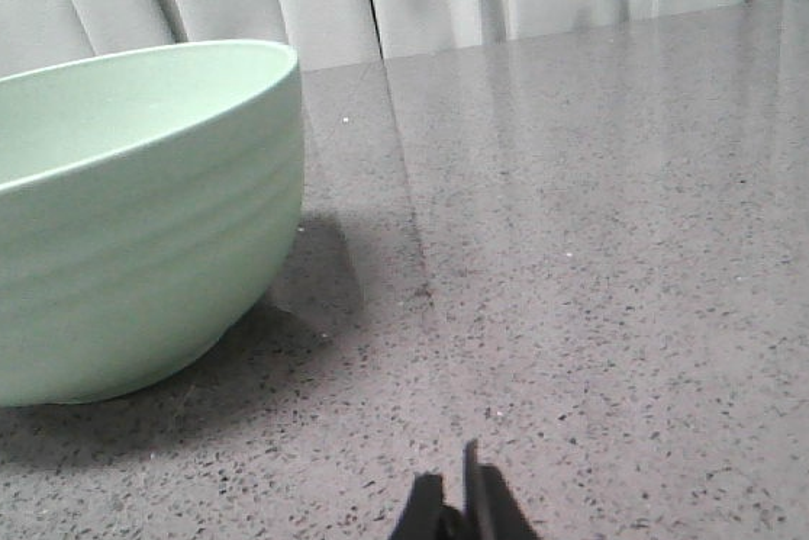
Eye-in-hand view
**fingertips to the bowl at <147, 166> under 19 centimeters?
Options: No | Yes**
Yes

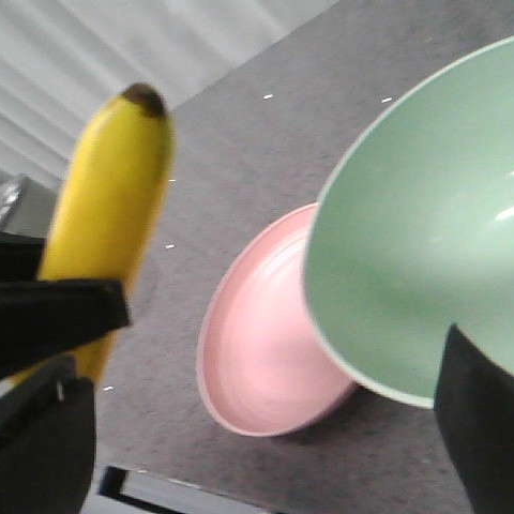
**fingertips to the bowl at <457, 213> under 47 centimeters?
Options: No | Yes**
Yes

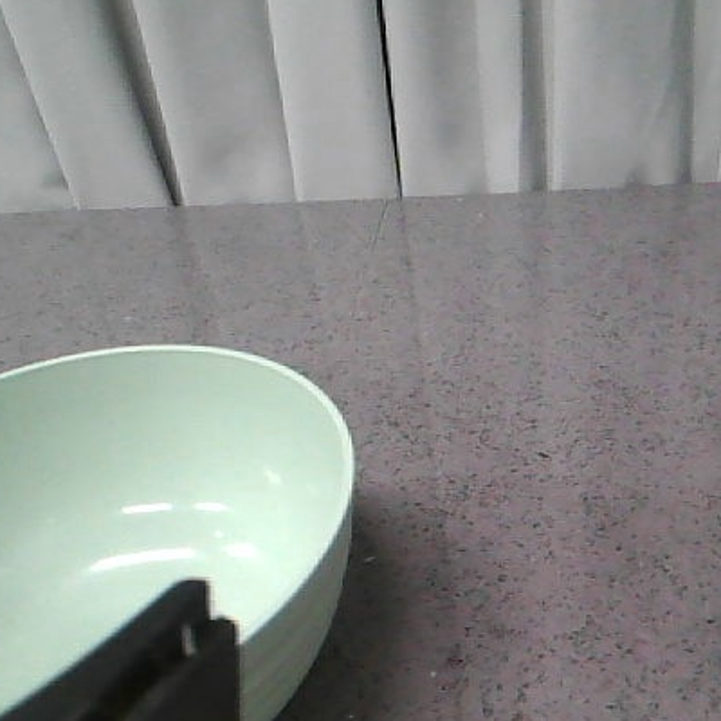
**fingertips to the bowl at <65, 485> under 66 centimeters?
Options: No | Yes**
Yes

